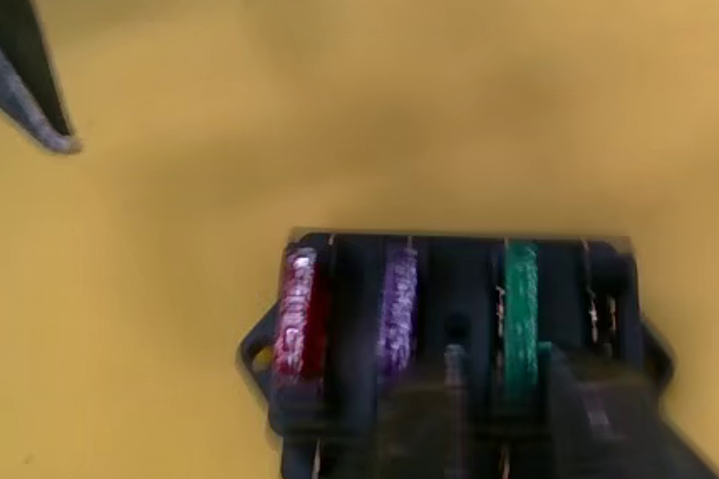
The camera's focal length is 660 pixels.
| length of the red fuse seen at column 304, row 298 | 0.9 inches |
| the red fuse seen at column 304, row 298 depth | 4.4 inches |
